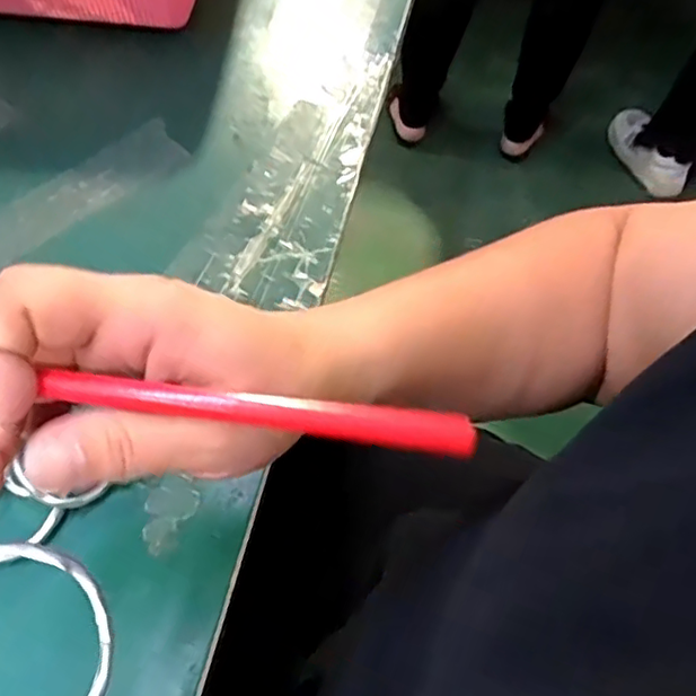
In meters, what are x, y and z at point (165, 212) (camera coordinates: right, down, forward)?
(-0.116, -0.083, 0.419)

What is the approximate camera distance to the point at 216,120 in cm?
47.4

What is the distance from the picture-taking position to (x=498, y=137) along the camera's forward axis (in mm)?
1522

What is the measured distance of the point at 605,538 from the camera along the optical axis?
0.217m

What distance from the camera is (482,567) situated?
0.257 meters

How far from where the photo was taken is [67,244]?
394 mm

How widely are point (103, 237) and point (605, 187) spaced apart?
1.455 m

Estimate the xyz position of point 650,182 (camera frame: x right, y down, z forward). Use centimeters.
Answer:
(60.9, -33.2, 148.2)

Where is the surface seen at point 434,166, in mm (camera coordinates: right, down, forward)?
(172, -374, 1472)

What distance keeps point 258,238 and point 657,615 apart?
0.297 meters

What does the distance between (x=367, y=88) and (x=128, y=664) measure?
398mm

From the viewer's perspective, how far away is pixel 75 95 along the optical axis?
46.4 centimetres

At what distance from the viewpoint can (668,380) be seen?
0.236m

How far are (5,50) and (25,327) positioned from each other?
0.407 metres

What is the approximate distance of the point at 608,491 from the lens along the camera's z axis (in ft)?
0.745

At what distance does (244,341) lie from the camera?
0.205m

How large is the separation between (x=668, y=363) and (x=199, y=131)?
1.127 feet

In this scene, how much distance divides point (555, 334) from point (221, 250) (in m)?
0.201
